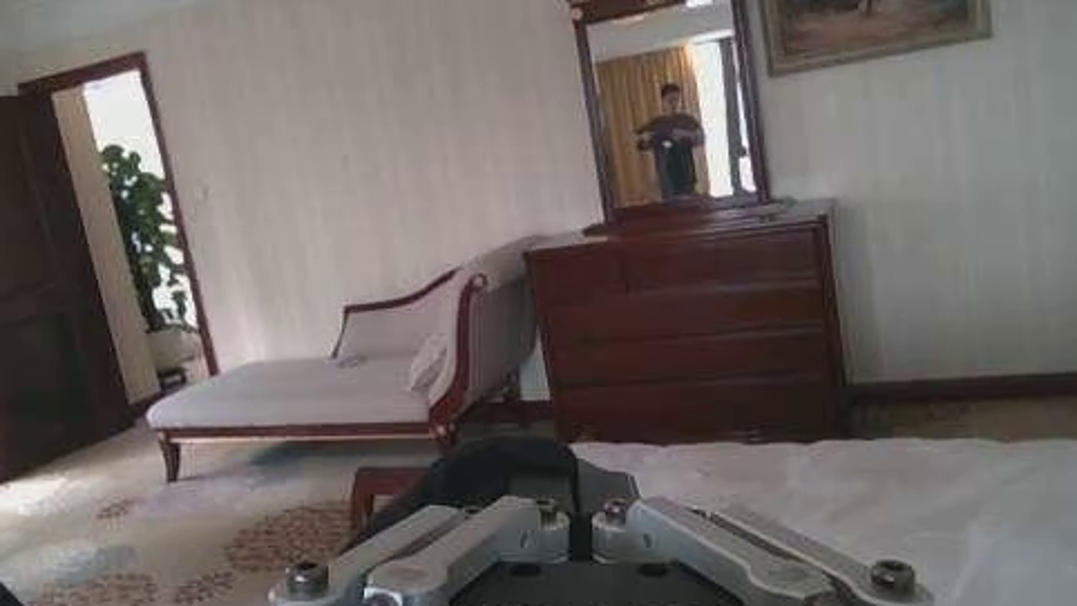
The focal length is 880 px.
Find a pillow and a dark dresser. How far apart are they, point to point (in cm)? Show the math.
Pillow: at (430, 356), depth ≈ 357.3 cm
Dark dresser: at (687, 329), depth ≈ 332.3 cm
Difference across the image ≈ 100.9 cm
Depth difference = 357.3 - 332.3 = 25.0 cm
Total distance = sqrt(difference across the image^2 + depth difference^2) = sqrt(100.9^2 + 25.0^2) = 104.0 cm
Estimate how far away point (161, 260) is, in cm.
497.2
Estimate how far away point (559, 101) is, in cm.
378.5
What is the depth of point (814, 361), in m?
3.176
